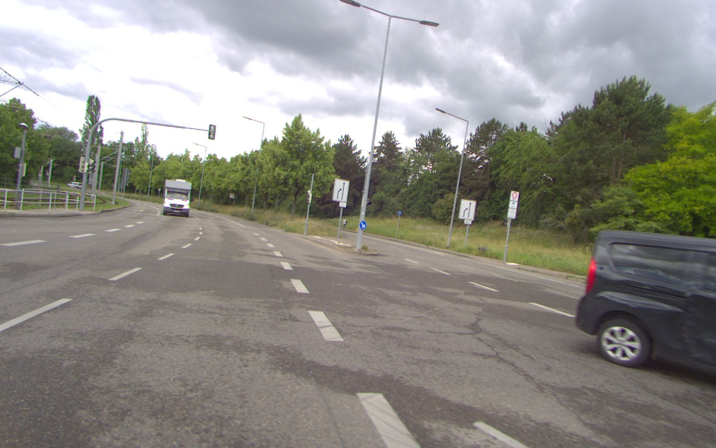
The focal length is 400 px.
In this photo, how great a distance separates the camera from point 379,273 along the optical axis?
1284cm

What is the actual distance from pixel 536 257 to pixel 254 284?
78.0 ft

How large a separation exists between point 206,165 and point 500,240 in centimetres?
6121

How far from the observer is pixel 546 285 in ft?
50.3

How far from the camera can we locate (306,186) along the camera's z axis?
1461 inches

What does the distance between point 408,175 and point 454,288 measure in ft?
200

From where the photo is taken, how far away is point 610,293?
5541 mm

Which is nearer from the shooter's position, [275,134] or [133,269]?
[133,269]

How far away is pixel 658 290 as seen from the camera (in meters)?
5.15

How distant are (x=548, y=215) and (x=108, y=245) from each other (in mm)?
39653

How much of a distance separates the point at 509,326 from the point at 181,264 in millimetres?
7691

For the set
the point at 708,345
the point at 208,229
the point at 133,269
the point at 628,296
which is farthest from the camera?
the point at 208,229

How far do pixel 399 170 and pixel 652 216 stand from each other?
149 feet

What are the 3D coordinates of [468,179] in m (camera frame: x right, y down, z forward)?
(14.40, -5.52, 51.46)

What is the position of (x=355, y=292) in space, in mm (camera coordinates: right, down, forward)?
(-49, 1478, 8879)

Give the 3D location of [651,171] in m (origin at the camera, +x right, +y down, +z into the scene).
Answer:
(23.74, -4.06, 31.68)

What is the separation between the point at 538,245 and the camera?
33.8m

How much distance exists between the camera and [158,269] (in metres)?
8.60

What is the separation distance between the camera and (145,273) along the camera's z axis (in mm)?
8076

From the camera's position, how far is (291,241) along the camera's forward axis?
21.5m

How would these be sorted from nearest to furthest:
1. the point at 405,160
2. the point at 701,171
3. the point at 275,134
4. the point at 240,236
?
the point at 240,236, the point at 701,171, the point at 275,134, the point at 405,160

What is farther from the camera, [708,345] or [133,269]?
[133,269]

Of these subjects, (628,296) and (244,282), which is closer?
(628,296)
